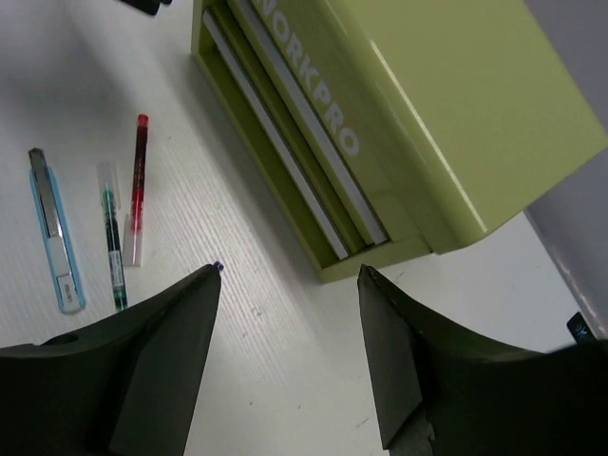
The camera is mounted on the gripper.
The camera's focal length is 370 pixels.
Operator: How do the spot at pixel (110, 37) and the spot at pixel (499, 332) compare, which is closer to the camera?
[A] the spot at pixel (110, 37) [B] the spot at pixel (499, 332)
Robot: A
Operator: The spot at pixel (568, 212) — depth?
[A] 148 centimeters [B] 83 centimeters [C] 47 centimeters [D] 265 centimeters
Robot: C
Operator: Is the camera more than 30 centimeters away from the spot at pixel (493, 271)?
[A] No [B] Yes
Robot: B
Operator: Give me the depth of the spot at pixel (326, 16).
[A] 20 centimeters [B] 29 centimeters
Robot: A
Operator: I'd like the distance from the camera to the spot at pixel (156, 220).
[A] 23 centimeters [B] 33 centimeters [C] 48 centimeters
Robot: B
